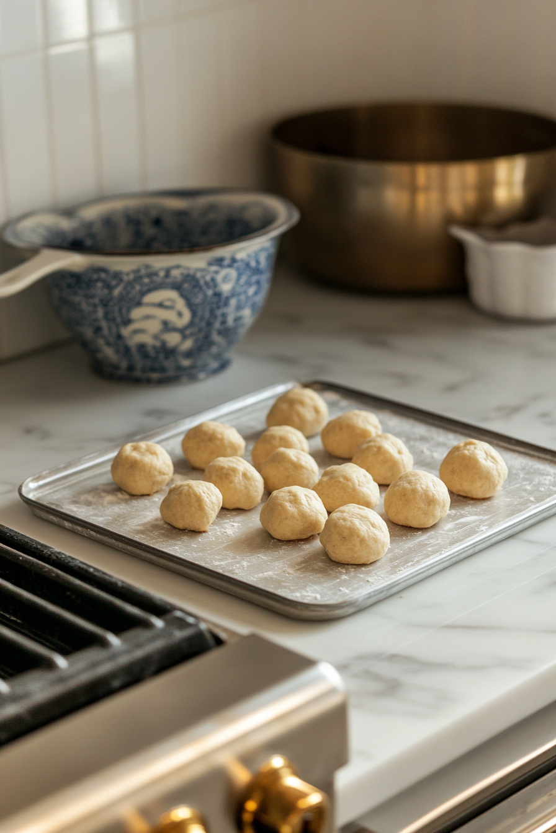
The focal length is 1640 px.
Compared to the spot at pixel (146,456), how much farther from the lens is the spot at pixel (296,2)? Use a full sentence.
With the spot at pixel (146,456) set to zero depth, the spot at pixel (296,2) sits at 0.436 metres.
need distance the dough ball at (473,469) to the raw dough ball on tray at (355,535)
Use a full sentence.
The actual distance between the dough ball at (473,469) and the raw dough ball on tray at (355,535) is close to 0.118 metres.
Give me the direct distance from the spot at pixel (296,2) to the spot at pixel (146,456). Use a full sentence.
The spot at pixel (146,456) lies at a distance from the spot at pixel (296,2) of about 0.615 metres.
What's the distance from my viewpoint to the dough ball at (473,469)? Use a full sentence.
In this image, the depth of the dough ball at (473,469) is roughly 1.090 metres.
